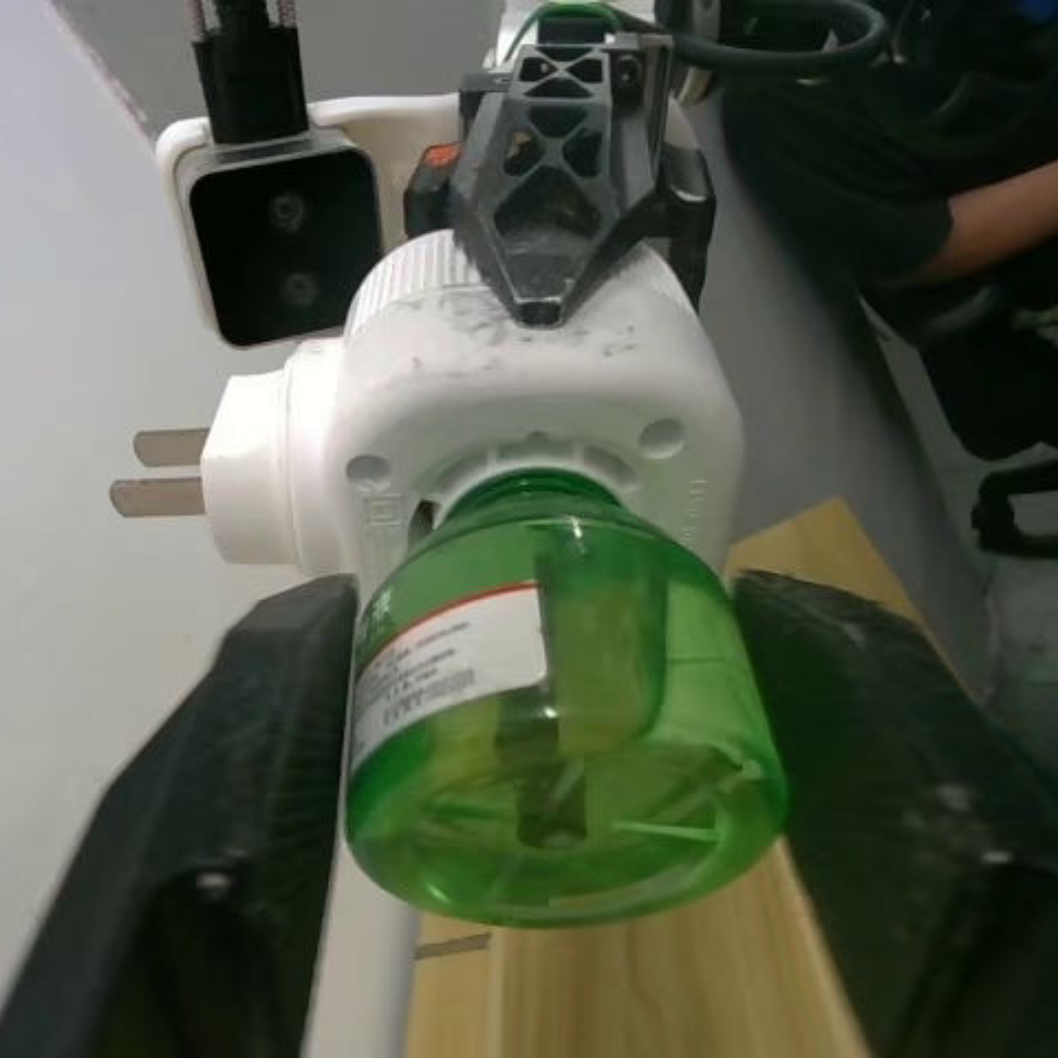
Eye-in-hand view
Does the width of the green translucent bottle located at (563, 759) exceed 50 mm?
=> No.
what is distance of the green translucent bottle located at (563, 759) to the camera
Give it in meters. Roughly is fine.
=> Estimated at 0.07 m.
